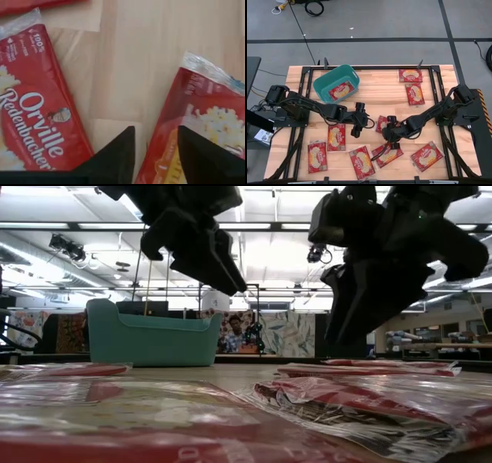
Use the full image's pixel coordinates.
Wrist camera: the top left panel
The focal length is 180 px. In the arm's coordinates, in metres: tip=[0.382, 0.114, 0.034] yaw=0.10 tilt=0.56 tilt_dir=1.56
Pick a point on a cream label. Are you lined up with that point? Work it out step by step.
Cream label: pixel (226, 139)
Where the gripper would land: (151, 133)
Gap right in the image ≈ 0.060 m
Gap up in the image ≈ -0.005 m
Image right, in the arm's axes = (cos(yaw), sin(yaw)) = (cos(0.10), sin(0.10)) = (0.995, 0.100)
Image up, in the arm's axes = (-sin(yaw), cos(yaw)) = (-0.100, 0.995)
Move = gap right × image right + gap up × image up = 0.060 × (0.995, 0.100) + (-0.005) × (-0.100, 0.995) = (0.060, 0.001) m
Goal = tip + move = (0.382, 0.114) + (0.060, 0.001) = (0.442, 0.115) m
Length of the move = √(0.060² + 0.001²) = 0.060 m
Lined up (within 0.02 m)? 0.060 ≥ 0.02, so no
